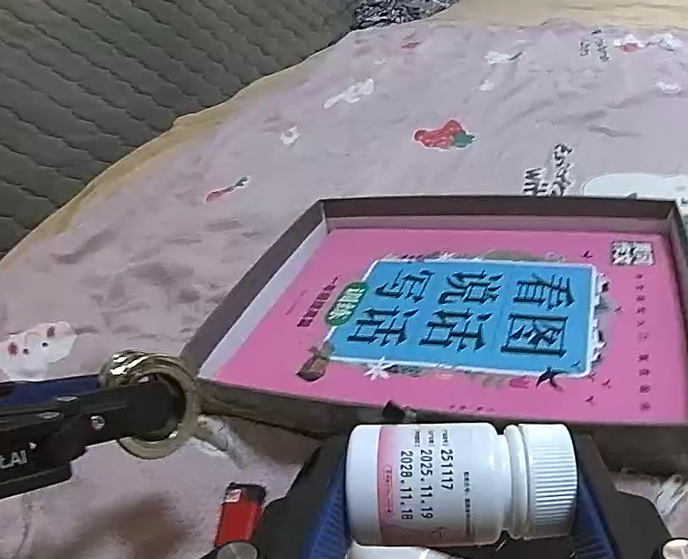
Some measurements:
- Estimate depth: point (647, 476).
- 213 mm
- What's the distance from my viewpoint to point (436, 7)?
- 1452 mm
- Point (57, 493) is how far from the camera?
- 301 mm
- depth of point (107, 368)
- 209 mm
- Next, the distance between point (436, 7) and point (107, 368).
- 1539 mm
- What distance separates point (298, 35) from the camera?
- 1231 mm
- Could you check which is nearer to the camera, point (541, 302) or point (564, 128)?
- Point (541, 302)
- How far off is point (647, 476) from point (57, 493)?
- 348 mm
